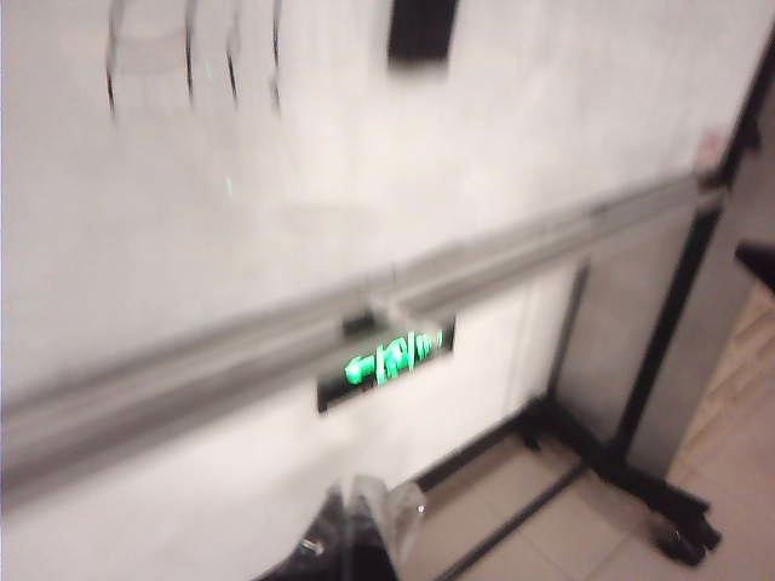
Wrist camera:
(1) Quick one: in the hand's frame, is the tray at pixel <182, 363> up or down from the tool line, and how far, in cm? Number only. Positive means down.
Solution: 20.3
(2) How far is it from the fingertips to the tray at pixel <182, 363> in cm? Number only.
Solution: 41.7
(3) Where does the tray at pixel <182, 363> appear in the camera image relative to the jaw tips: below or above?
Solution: above
